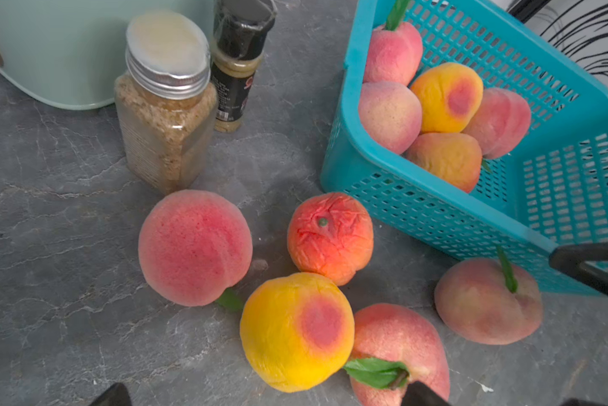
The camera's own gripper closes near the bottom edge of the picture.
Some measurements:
The jar at pixel (164, 92) - right of the hand or not? True or false? false
wrist camera: gripper needs up or down to point at the jar at pixel (164, 92)? up
How far does the TCP still need to travel forward to reach the level of the jar at pixel (164, 92) (cm)? 10 cm
